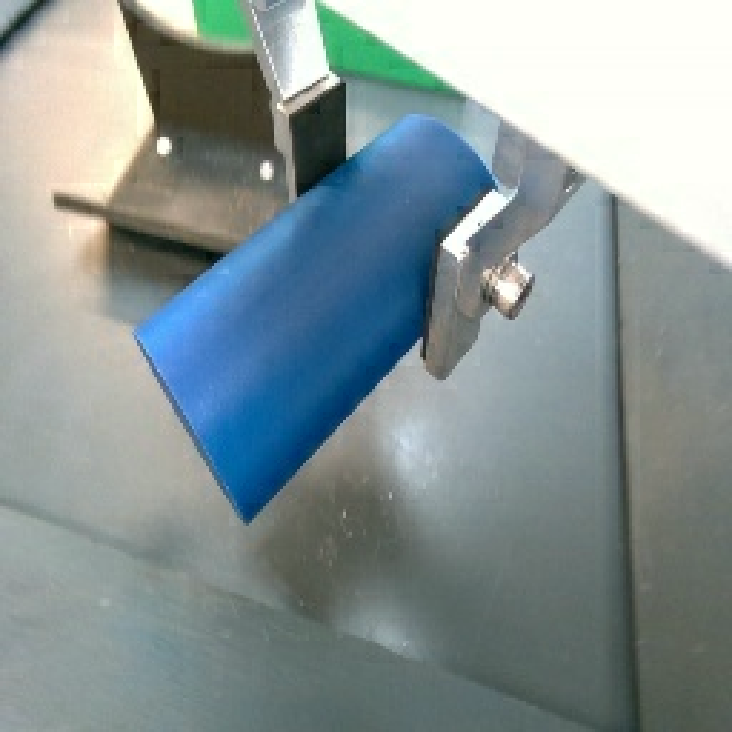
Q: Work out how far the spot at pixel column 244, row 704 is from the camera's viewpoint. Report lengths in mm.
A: About 149 millimetres
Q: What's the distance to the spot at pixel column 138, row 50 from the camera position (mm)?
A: About 291 millimetres
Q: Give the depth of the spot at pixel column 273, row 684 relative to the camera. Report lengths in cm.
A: About 15.7 centimetres
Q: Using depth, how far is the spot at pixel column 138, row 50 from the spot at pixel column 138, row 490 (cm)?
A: About 21.8 centimetres
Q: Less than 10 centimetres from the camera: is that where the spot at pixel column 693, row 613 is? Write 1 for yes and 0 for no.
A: 0
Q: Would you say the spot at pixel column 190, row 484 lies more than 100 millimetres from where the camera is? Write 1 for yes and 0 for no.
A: 1
